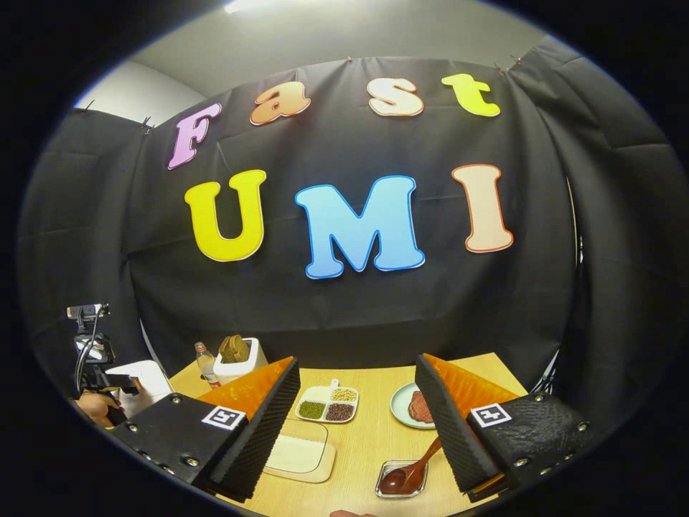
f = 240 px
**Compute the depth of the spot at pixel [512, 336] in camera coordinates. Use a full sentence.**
The spot at pixel [512, 336] lies at roughly 59.3 cm from the camera.

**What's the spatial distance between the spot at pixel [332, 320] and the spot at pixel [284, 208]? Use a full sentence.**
The direct distance between the spot at pixel [332, 320] and the spot at pixel [284, 208] works out to 42.5 cm.

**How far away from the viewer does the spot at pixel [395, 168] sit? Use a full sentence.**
Along the camera's viewing axis, the spot at pixel [395, 168] is 64.5 cm out.

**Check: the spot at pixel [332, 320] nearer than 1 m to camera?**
Yes

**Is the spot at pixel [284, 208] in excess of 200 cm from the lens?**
No

